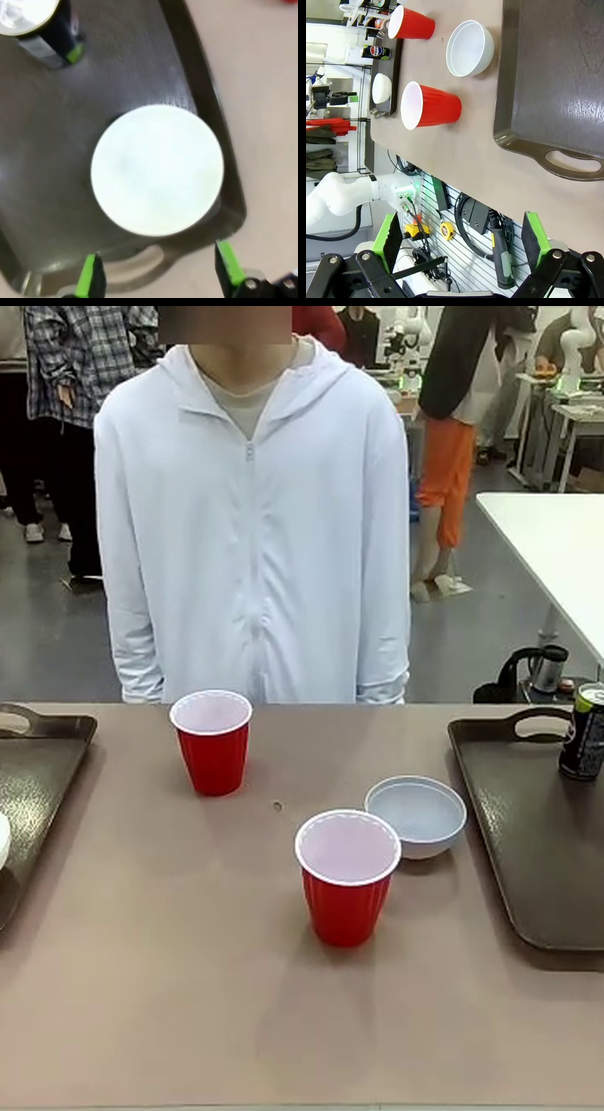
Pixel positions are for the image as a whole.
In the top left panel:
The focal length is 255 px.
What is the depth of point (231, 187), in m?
0.264
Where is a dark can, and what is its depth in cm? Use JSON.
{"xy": [33, 23], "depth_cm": 11.8}
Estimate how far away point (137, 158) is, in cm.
20.4
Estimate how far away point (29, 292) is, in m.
0.247
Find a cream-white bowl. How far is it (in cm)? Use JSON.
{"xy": [157, 169], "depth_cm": 20.8}
